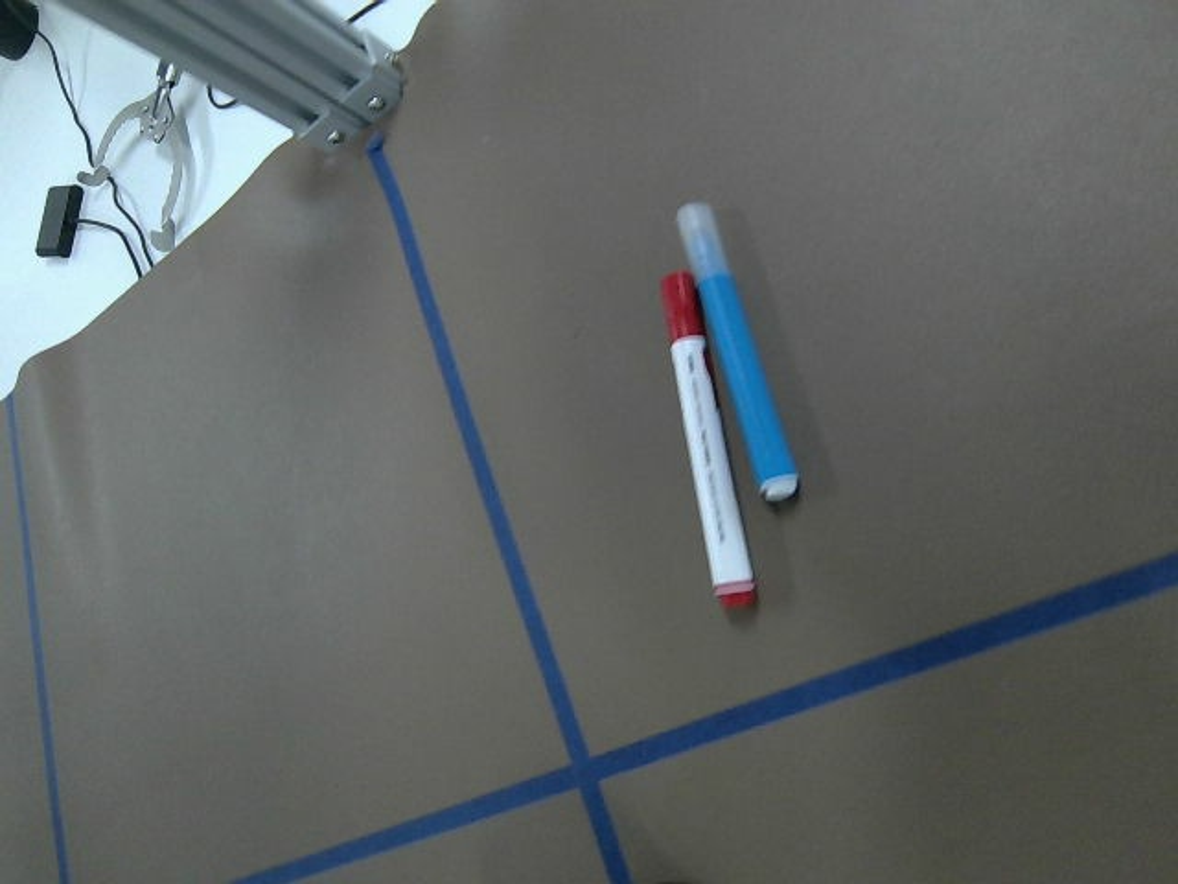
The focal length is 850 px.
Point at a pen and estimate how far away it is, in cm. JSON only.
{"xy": [726, 547], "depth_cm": 33.5}
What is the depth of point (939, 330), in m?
0.32
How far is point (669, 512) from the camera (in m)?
0.36
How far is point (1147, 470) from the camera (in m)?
0.28
